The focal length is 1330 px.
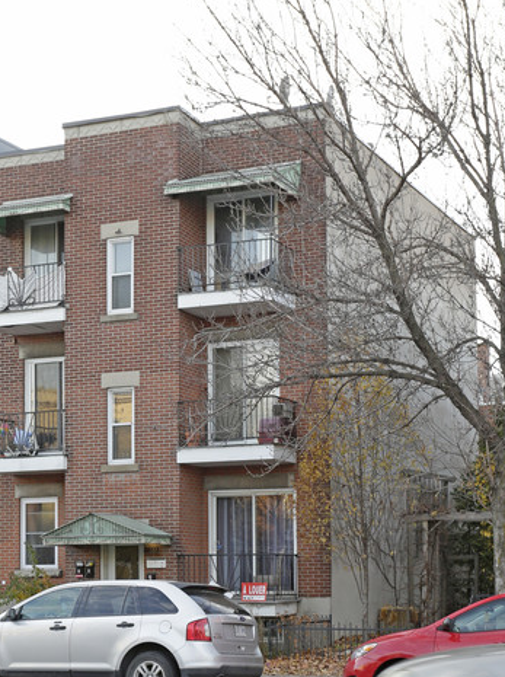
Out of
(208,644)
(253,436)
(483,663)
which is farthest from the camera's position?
(253,436)

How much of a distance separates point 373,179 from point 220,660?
16.0 metres

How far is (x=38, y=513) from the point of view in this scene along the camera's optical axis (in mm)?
28144

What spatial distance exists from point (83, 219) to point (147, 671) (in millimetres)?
13162

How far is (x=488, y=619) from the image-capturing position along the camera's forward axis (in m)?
14.2

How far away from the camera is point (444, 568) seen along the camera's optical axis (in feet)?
95.0

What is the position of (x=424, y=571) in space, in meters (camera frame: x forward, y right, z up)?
(27.17, 3.50, -4.75)

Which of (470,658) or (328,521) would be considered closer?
(470,658)

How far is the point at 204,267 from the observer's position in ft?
88.1

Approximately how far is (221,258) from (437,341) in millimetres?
7455

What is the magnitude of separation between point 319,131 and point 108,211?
7083mm

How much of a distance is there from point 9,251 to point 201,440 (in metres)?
6.23

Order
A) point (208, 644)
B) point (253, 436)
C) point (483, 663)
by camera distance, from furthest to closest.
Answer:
point (253, 436), point (208, 644), point (483, 663)

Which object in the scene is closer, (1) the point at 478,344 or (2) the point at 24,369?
(1) the point at 478,344

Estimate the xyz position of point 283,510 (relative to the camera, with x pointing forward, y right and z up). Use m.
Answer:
(25.96, 0.60, -3.35)

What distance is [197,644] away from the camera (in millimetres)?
15800

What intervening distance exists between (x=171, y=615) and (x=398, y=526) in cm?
1148

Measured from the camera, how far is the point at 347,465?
24.6 metres

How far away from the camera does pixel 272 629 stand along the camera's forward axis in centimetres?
2354

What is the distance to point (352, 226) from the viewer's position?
17.5 metres

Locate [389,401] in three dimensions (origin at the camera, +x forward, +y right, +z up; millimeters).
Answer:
(23721, 2428, -1112)

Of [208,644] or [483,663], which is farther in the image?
[208,644]

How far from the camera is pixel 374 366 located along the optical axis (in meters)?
20.7
